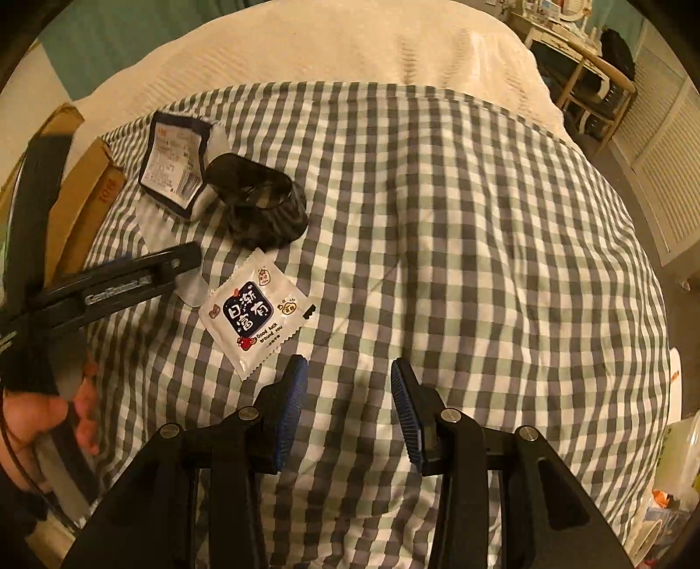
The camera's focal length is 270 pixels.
depth from camera for the pack near [173, 164]
Answer in inches.
Answer: 6.8 in
Tell me whether the point at [472, 392] is closer to the camera than the white snack sachet near [256, 311].
Answer: Yes
What's nearer the camera in this picture, the point at [178, 457] or the point at [253, 370]?
Answer: The point at [178, 457]
How much greater is the camera distance to the point at [385, 92] than to the point at [456, 290] (inches)?
Answer: 2.3 in
What's the range from the camera to the point at [463, 110] (inches)?
Answer: 7.1 in
